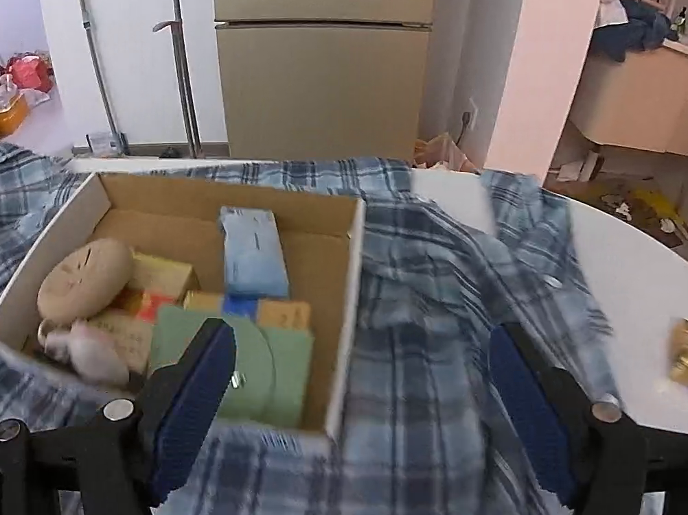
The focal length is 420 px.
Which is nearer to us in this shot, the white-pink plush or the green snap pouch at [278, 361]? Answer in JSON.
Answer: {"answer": "white-pink plush"}
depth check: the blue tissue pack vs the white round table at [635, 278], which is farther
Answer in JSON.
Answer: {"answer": "white round table"}
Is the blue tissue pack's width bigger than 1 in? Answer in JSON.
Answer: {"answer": true}
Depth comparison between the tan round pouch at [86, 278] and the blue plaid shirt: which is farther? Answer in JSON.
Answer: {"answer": "blue plaid shirt"}
